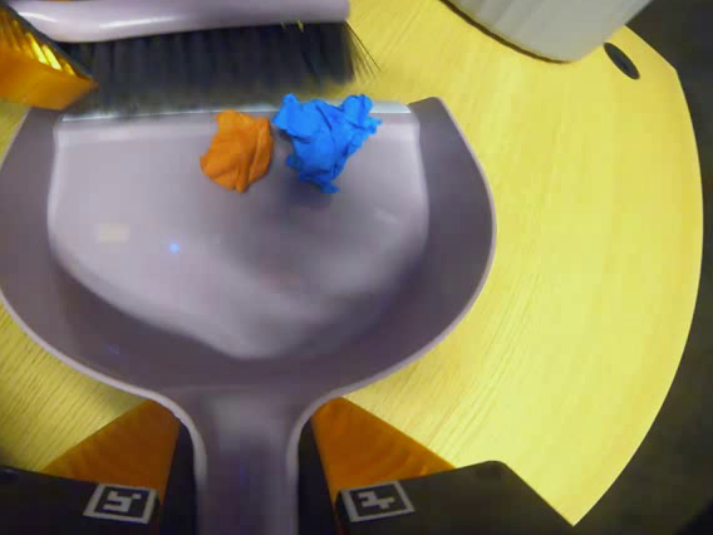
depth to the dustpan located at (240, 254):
7.1 inches.
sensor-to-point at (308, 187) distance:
7.6 inches.
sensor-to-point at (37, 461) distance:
5.7 inches.
